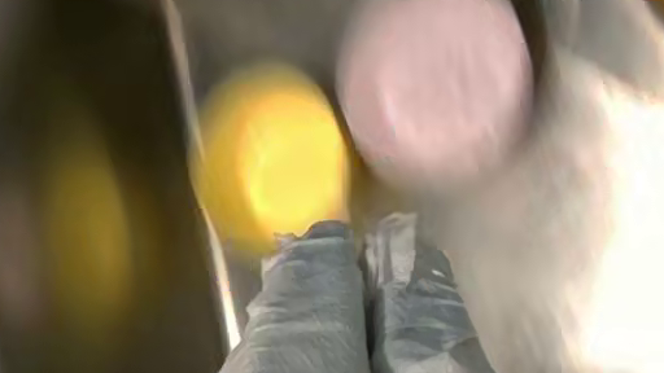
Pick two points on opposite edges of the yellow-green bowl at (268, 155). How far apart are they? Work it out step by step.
True span ≈ 11.5 cm
Endpoints: (196, 190), (338, 123)
Apparent span = √((338 - 196)² + (190 - 123)²) = 157 px
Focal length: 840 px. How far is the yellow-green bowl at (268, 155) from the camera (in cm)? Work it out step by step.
Distance = focal length × true span / apparent span = 840 × 11.5 / 157 = 61.5 cm
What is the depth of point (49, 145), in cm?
55.6
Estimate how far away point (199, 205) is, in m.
0.64
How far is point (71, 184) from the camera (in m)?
0.56
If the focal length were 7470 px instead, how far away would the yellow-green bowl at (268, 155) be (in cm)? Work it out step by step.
Distance = focal length × true span / apparent span = 7470 × 11.5 / 157 = 547.2 cm
